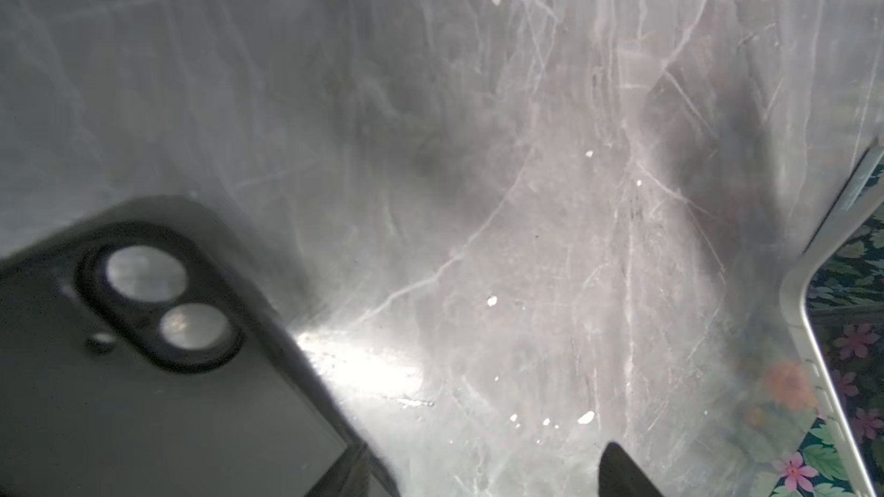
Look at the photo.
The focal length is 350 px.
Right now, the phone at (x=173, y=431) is 9 cm from the gripper tips.
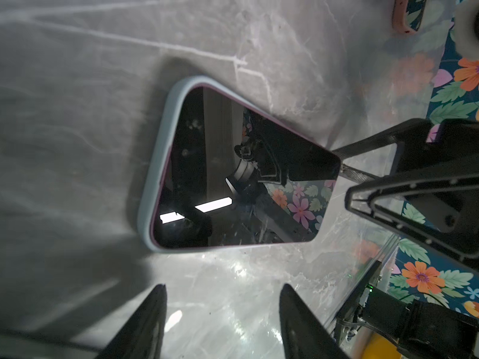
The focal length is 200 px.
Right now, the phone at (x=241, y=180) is 6 cm from the gripper tips.
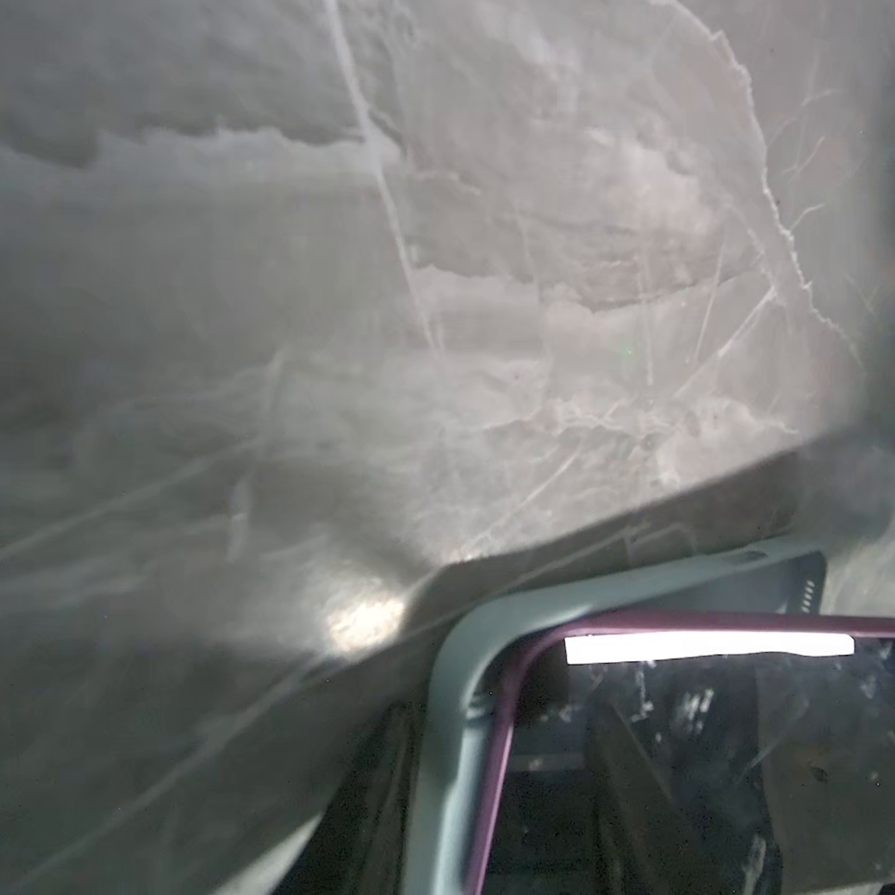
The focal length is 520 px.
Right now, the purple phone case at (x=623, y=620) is 3 cm from the gripper tips.
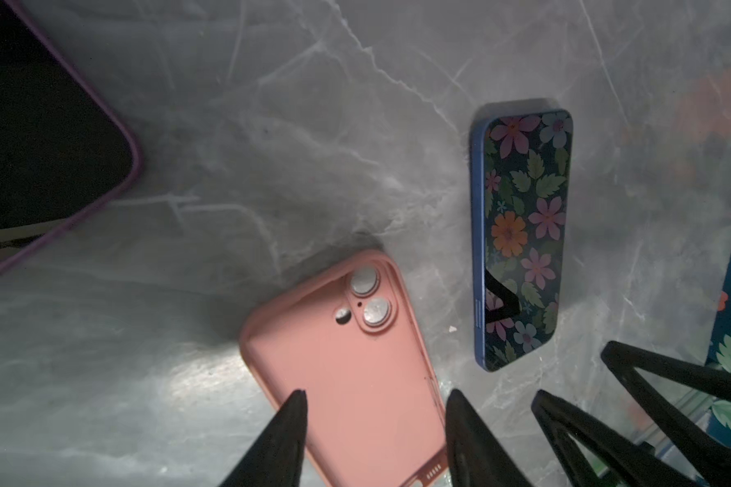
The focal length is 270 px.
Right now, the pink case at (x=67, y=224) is 11 cm from the gripper tips.
